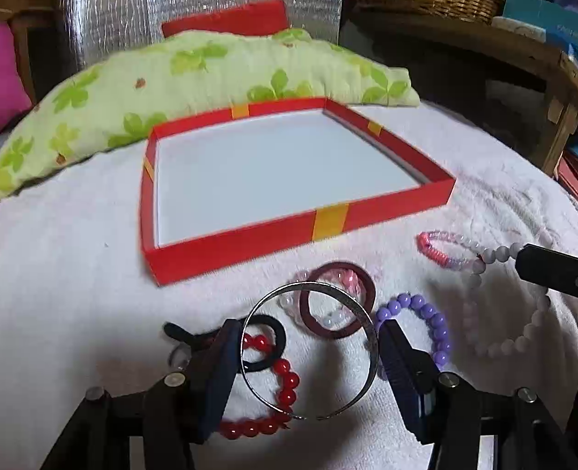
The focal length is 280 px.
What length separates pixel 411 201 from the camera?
22.1 centimetres

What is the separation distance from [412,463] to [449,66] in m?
1.176

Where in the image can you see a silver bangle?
(309, 292)

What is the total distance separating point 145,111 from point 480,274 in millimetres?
462

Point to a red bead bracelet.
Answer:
(283, 391)

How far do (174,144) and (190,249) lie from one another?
0.234 m

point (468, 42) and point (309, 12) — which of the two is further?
point (309, 12)

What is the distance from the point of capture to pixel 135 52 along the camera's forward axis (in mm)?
405

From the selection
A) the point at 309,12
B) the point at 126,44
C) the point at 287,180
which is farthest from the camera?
the point at 309,12

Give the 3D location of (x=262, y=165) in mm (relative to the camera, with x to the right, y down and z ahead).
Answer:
(-28, -73, 288)

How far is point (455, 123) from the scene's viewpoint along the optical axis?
49.8 centimetres

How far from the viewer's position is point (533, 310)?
0.153m

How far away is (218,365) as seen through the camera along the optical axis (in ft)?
0.286

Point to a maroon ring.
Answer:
(336,305)

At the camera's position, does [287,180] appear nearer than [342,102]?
Yes

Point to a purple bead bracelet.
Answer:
(429, 322)

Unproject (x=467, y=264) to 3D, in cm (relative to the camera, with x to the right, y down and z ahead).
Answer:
(13.6, 2.1, 18.6)

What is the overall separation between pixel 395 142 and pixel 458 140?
21.8 cm

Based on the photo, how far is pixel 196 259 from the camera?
174 millimetres

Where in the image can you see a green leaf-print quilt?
(198, 75)

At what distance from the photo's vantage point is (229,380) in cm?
9.4

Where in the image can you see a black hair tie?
[279, 345]

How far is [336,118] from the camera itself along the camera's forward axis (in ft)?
1.303
